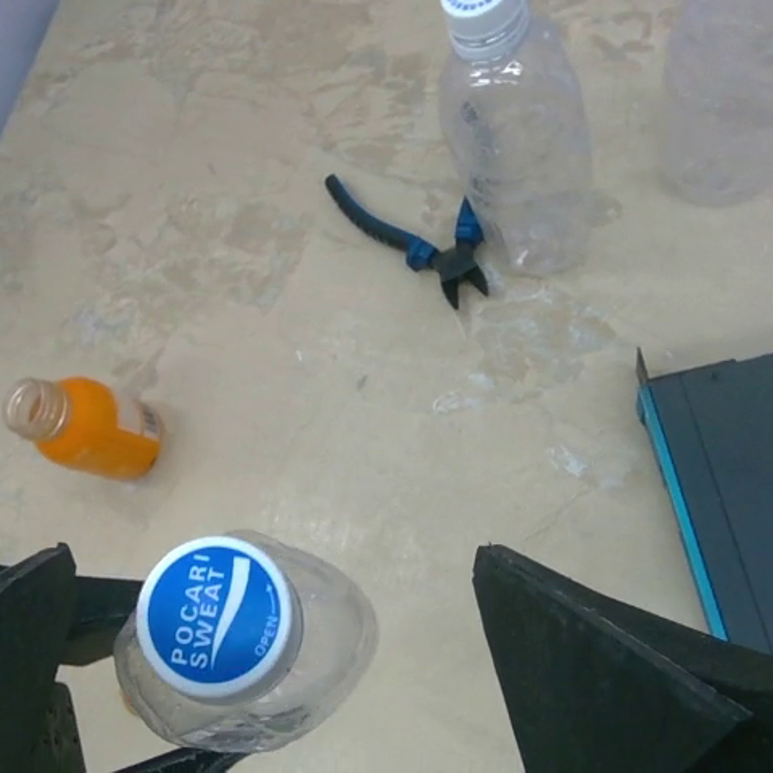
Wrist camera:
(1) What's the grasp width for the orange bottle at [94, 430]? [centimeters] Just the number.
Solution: 6.1
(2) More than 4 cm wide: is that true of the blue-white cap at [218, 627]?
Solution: nope
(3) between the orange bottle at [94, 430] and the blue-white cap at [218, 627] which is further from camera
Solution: orange bottle
